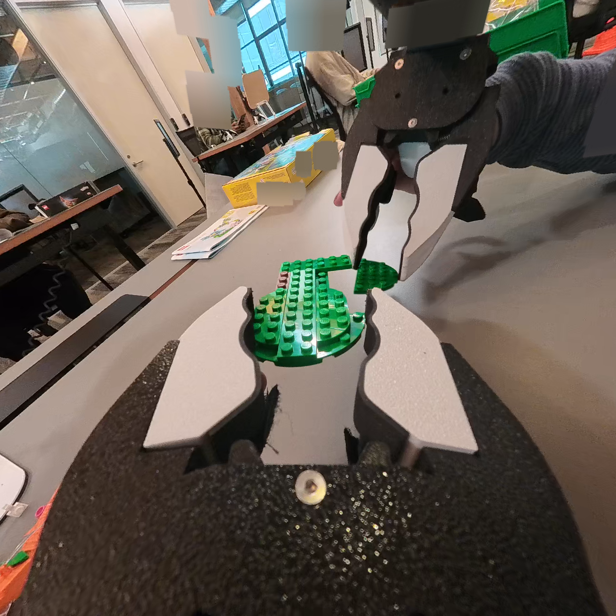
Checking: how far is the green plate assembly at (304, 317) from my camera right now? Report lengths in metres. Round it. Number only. 0.12
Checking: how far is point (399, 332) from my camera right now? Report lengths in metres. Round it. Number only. 0.10
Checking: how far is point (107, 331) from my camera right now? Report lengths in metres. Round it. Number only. 0.39
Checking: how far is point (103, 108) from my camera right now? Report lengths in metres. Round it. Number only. 3.13
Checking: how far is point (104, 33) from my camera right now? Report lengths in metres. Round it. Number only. 3.07
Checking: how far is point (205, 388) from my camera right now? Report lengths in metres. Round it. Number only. 0.07
